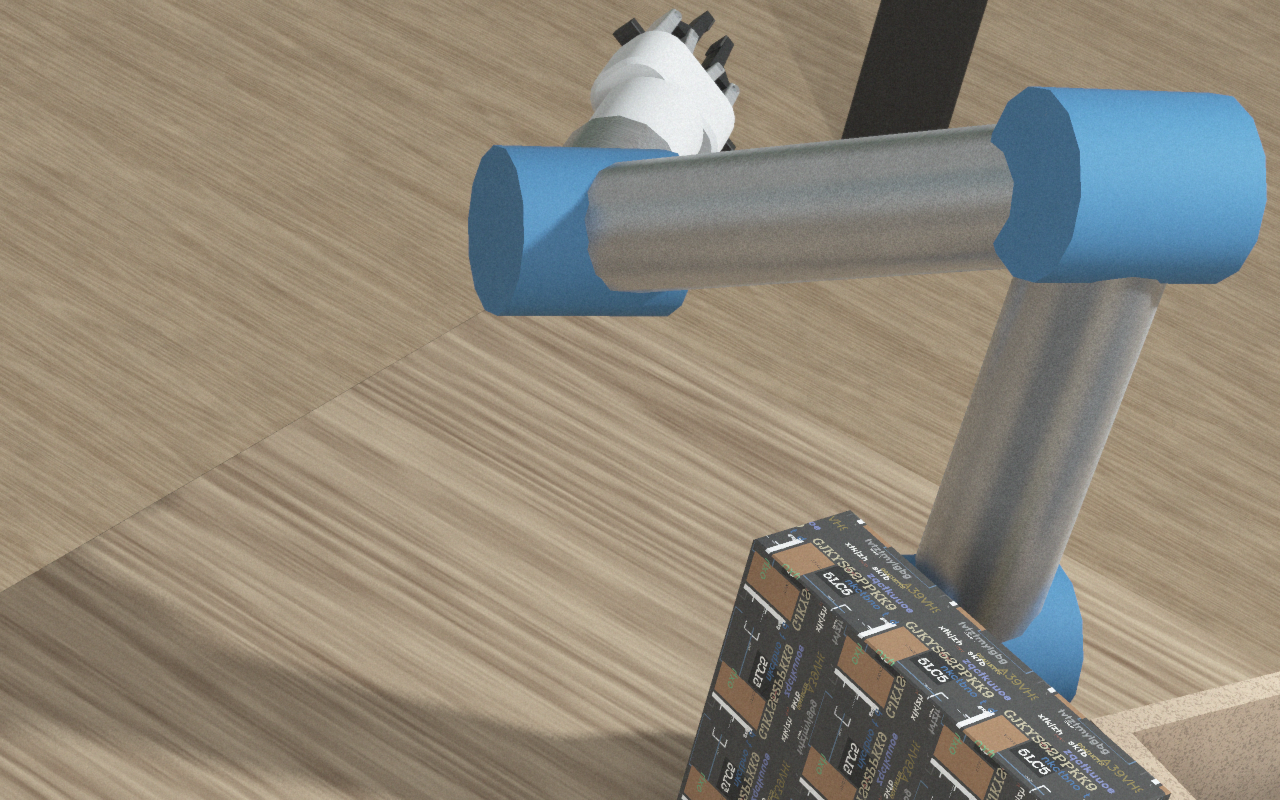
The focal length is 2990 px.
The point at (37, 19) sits 3.93 m from the camera.
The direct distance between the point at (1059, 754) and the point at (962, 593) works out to 0.24 m.
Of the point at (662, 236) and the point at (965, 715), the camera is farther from the point at (662, 236).
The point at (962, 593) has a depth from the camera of 1.39 m.
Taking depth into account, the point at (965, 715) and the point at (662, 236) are 0.34 m apart.
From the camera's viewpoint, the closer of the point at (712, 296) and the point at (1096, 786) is the point at (1096, 786).
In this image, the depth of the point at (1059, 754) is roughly 1.15 m.
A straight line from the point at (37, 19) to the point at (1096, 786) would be 3.02 m long.
